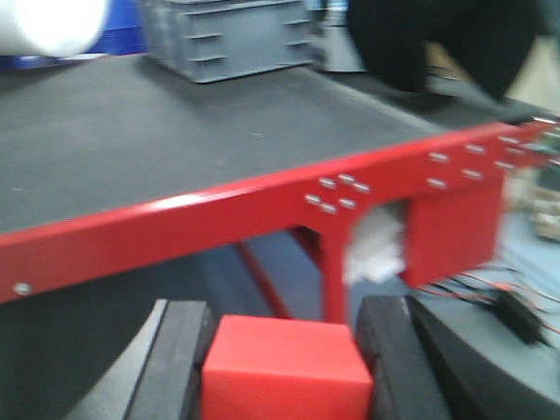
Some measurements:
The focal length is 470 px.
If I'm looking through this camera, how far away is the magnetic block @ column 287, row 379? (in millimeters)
Around 94mm.
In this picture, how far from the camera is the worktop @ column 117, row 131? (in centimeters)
107.2cm from the camera.
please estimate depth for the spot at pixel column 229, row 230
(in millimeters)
Estimated at 807mm.
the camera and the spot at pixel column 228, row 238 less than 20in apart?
No.
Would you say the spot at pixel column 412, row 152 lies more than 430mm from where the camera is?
Yes.
